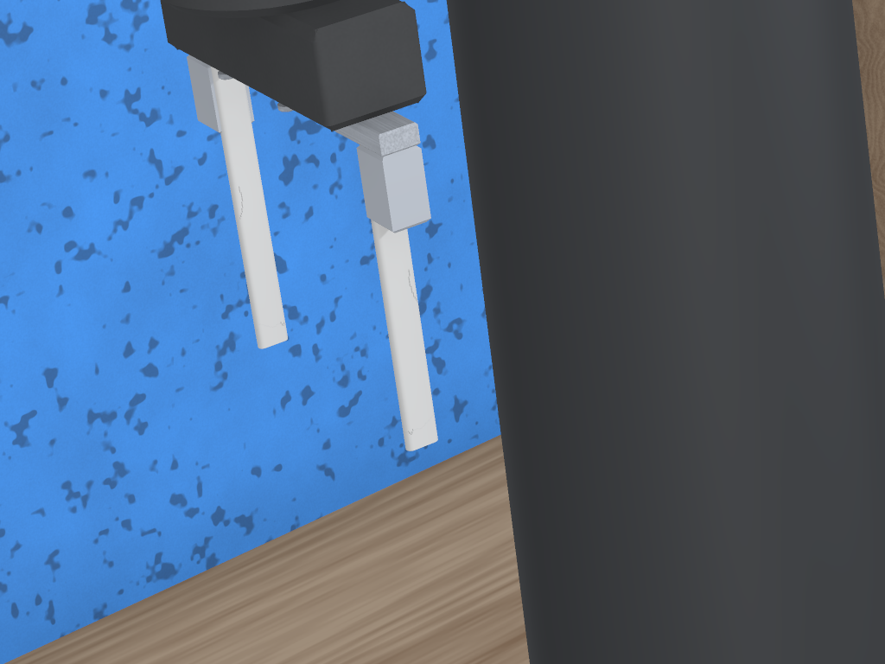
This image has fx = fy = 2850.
Which is the more faraway one, pixel (647, 381) or pixel (507, 580)? pixel (507, 580)
I'm trying to tell which is farther from the camera, pixel (46, 15) or pixel (328, 115). pixel (46, 15)
Compute the norm of the vector from pixel (318, 127) to pixel (46, 15). Measure in centimetres. No need to be exact. Don't use digits. thirteen centimetres
Is distance camera to pixel (318, 127) smaller than 200 centimetres? yep
Compute the depth of pixel (180, 487) in camera coordinates. Measure in centimetres. No need to be exact. Don't use digits. one hundred two centimetres
